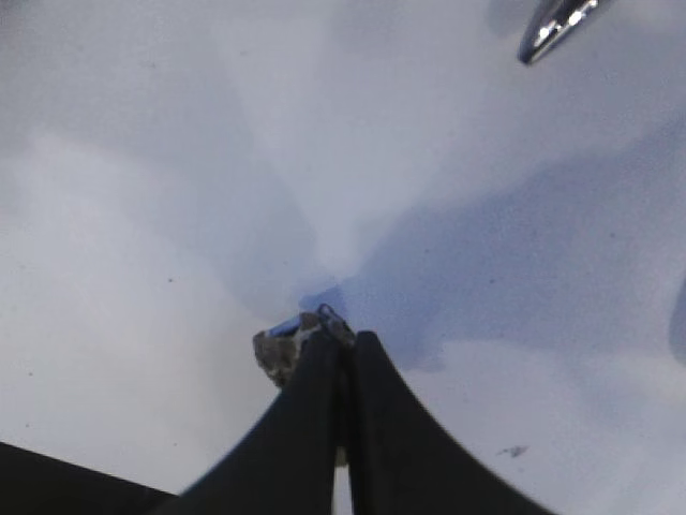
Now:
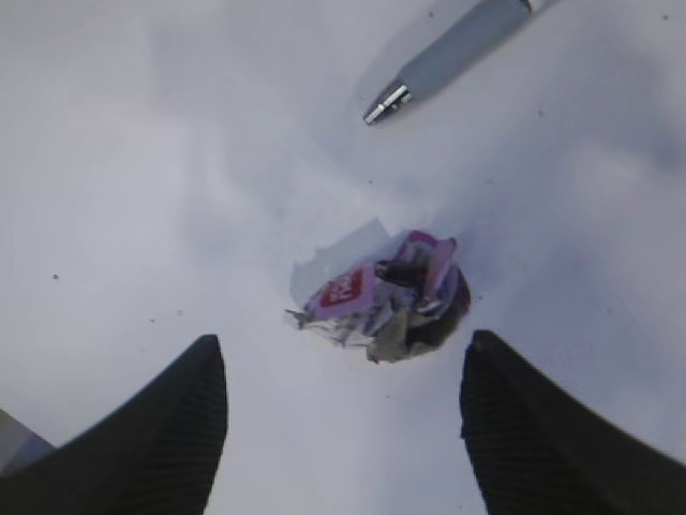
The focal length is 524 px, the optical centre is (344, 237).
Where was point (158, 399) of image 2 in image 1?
on the gripper
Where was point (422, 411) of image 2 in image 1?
[64, 158]
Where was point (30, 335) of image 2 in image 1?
out of view
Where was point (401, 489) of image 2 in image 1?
[94, 282]
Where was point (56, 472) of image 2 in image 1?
on the gripper
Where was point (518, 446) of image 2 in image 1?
on the gripper
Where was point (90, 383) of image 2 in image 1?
out of view
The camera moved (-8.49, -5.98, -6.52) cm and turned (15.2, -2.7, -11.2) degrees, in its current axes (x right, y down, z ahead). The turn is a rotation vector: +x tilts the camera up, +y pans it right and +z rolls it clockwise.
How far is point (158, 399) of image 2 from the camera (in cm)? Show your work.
Match in image 1: it moves with the camera, so can't triangulate
Depth ≈ 8.8 cm
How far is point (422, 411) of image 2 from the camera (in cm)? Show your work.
Match in image 1: (64, 158)
Lens distortion: small
Without the rotation = (64, 158) rotated by (-15.2, 2.7, 11.2) degrees = (106, 249)
Parallax in x = 106 − 422 = -316 px
Pixels from centre = 106 − 344 = -238 px
Depth = (focal length × move right − pixels from centre × move ahead) ÷ parallax = (524 × (-8.49) − (-238) × (-6.52)) ÷ (-316) = (-4448.76 − 1551.76) ÷ (-316) = -6000.52 ÷ (-316) = 19.0 cm
